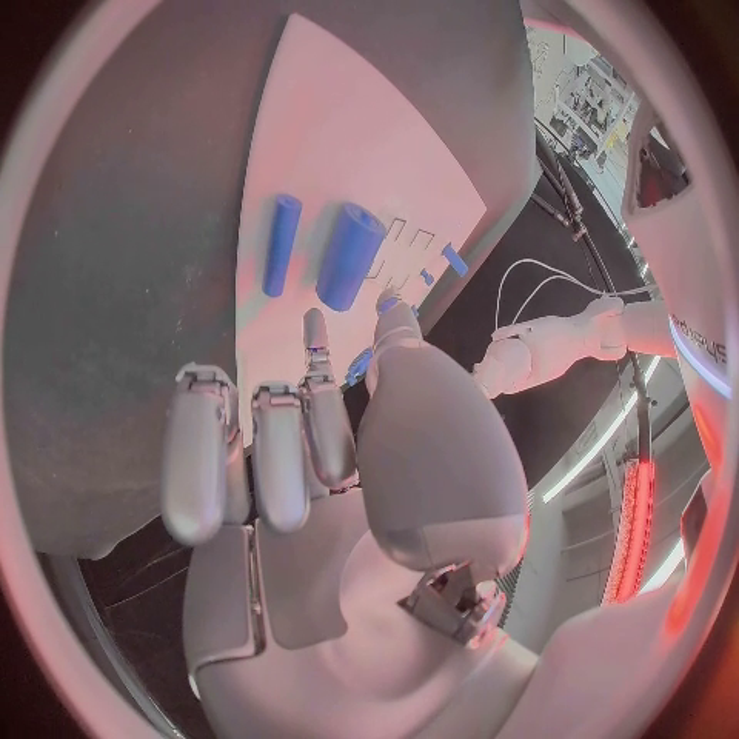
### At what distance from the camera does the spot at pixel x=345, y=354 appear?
33.8 cm.

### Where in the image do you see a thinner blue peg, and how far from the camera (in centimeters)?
x=282, y=245, 10.0 cm

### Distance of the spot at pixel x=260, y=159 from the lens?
7.1 cm.

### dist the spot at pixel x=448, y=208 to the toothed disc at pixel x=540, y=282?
There isn't a toothed disc in this view.

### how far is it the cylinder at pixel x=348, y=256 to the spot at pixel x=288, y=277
4.6 cm.

